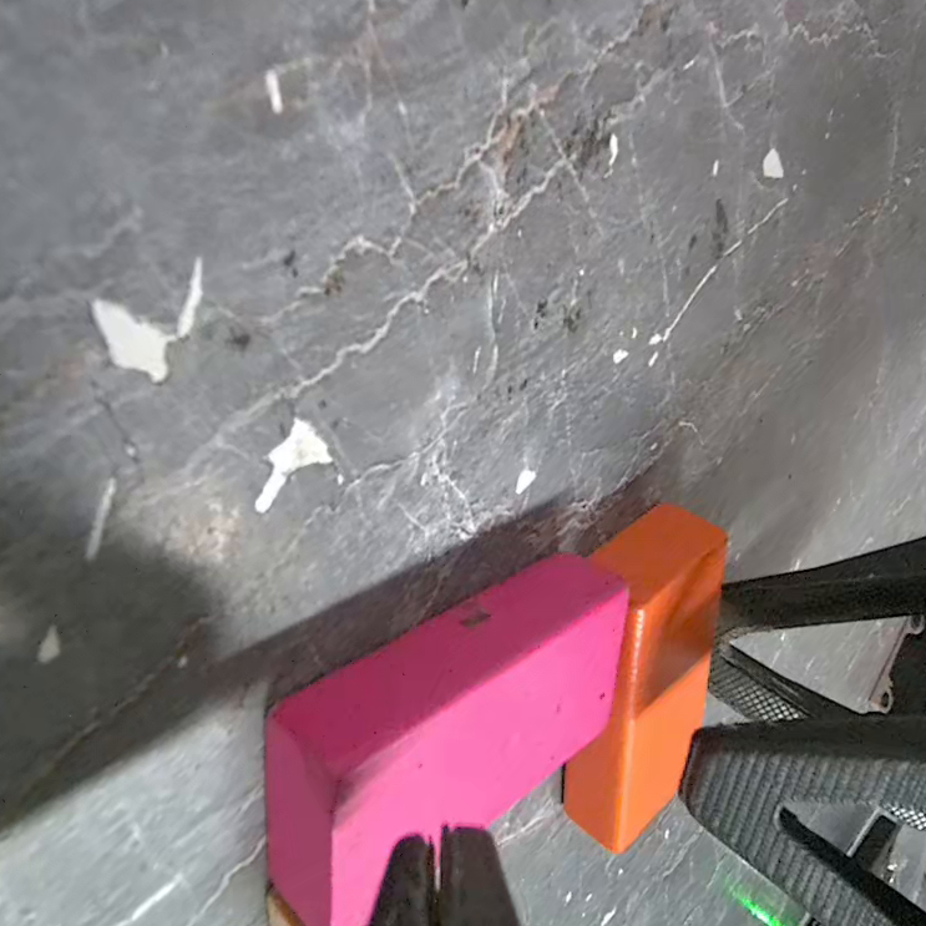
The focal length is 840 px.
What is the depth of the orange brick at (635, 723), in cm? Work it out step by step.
Real size ≈ 6.2 cm
Edges: (618, 852), (666, 505)
Apparent size = √((666 - 618)² + (852 - 505)²) = 350 px
Depth = focal length × real size / apparent size = 840 × 6.2 / 350 = 14.9 cm
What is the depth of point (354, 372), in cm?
9.4
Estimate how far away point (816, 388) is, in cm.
20.2
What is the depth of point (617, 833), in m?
0.158
